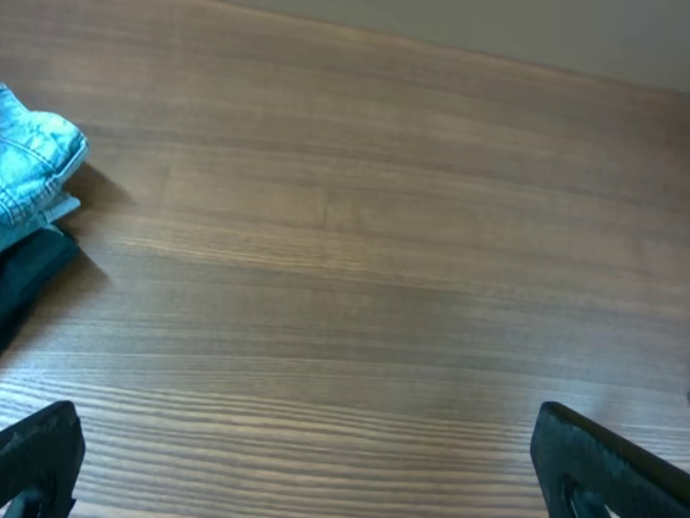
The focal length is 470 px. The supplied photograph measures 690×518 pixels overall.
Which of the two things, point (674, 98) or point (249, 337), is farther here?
point (674, 98)

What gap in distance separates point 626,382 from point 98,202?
0.538 meters

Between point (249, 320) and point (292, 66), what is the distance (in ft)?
1.089

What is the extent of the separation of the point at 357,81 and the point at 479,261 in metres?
0.269

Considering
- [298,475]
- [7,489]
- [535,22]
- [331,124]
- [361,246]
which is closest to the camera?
[7,489]

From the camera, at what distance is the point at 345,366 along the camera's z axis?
1.338 feet

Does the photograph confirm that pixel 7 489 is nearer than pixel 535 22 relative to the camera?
Yes

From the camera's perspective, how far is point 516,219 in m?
0.540

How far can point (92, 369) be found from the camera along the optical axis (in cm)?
35.2

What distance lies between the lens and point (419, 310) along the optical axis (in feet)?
1.488

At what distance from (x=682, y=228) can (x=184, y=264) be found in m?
0.594

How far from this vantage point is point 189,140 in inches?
18.86

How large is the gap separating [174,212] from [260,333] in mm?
144

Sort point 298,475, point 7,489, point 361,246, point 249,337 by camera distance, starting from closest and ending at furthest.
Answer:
1. point 7,489
2. point 298,475
3. point 249,337
4. point 361,246

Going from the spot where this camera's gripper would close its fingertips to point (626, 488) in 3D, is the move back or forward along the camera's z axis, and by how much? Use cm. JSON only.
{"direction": "back", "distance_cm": 2.3}

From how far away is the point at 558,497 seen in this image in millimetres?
90

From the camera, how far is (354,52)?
23.94 inches

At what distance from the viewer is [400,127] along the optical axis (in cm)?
56.3

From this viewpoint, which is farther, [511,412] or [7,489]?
[511,412]

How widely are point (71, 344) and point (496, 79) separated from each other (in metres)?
0.605

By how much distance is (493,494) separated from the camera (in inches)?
15.37

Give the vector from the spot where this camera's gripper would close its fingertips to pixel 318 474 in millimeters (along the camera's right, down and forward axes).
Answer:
(-13, 134, 267)

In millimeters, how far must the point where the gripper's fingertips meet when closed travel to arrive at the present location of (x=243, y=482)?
291

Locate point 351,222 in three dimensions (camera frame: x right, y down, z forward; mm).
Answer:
(6, -37, 481)

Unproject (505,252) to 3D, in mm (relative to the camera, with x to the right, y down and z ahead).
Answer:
(171, -7, 513)

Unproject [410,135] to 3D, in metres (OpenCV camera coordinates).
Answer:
(0.077, -0.146, 0.561)

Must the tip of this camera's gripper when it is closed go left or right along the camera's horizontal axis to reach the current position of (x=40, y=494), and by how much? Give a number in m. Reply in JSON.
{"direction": "left", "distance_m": 0.046}
